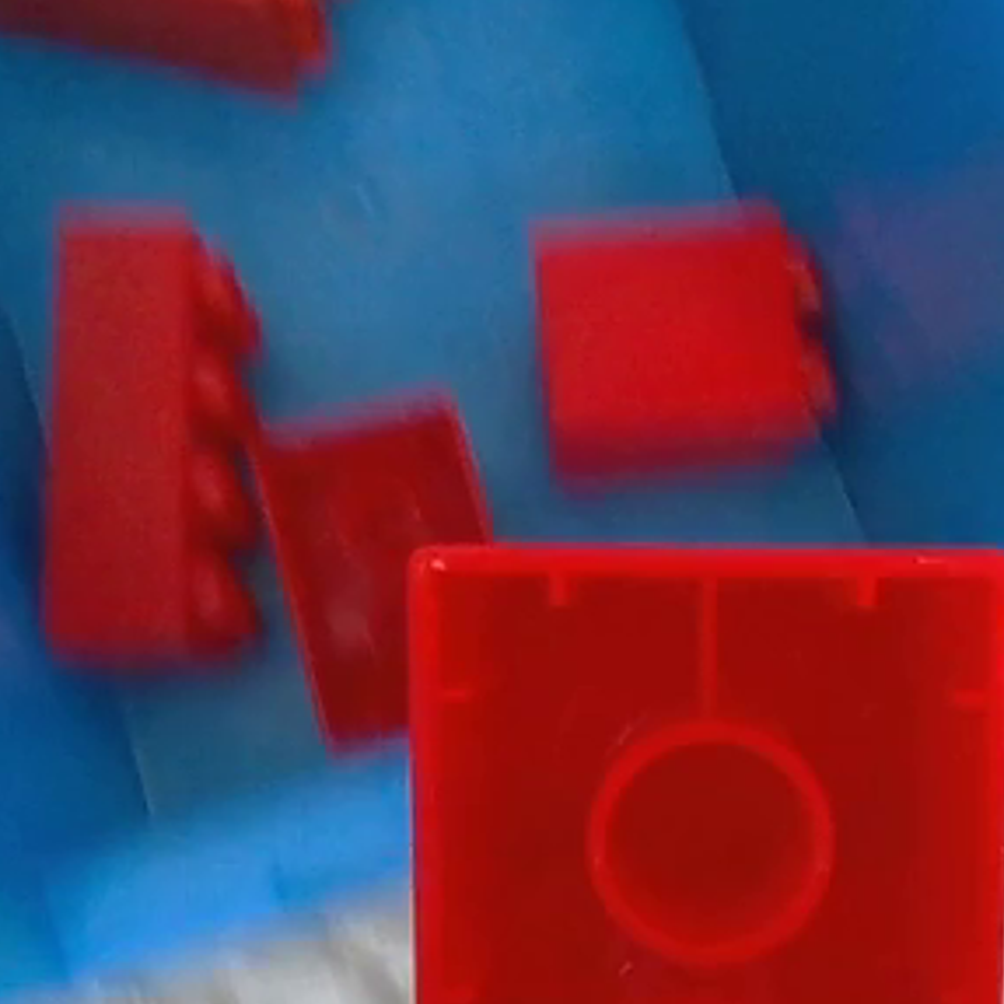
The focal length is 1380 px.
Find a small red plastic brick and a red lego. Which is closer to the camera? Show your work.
Small red plastic brick: pixel (152, 512), depth ≈ 19.3 cm
Red lego: pixel (711, 774), depth ≈ 6.4 cm
Depths: 6.4 < 19.3
Answer: red lego
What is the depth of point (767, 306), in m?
0.206
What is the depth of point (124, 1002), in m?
0.216
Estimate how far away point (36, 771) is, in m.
0.180
